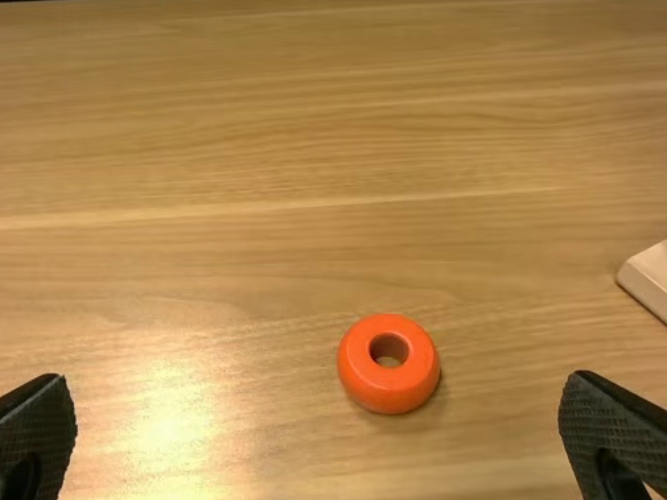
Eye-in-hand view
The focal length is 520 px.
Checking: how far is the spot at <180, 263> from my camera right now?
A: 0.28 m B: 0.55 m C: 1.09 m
A
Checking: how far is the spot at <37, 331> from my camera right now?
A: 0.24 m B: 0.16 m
A
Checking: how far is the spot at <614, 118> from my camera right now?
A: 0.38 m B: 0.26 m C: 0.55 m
A
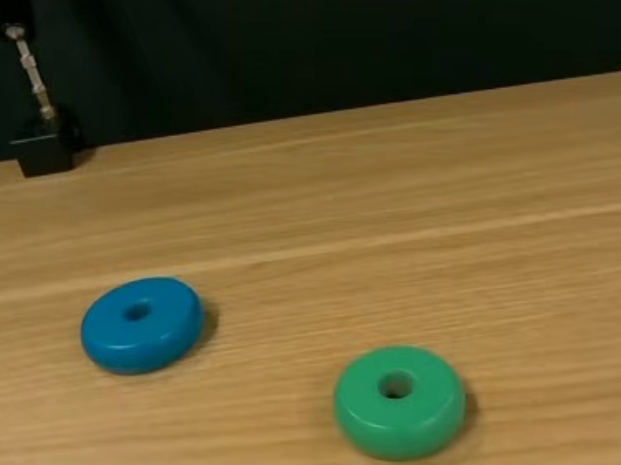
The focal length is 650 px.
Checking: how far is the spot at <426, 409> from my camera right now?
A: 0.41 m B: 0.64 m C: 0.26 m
C
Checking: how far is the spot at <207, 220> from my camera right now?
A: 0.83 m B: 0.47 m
B
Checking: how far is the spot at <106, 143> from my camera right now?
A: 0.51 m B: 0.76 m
B
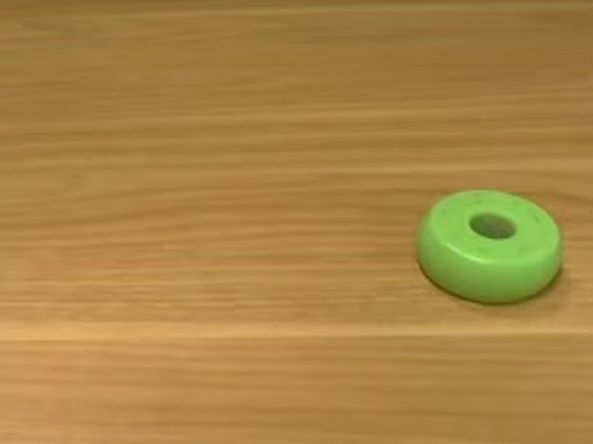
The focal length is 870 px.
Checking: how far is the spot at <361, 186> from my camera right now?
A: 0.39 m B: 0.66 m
A
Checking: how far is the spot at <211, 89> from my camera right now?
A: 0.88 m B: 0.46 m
B
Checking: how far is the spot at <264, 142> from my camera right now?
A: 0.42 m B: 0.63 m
A
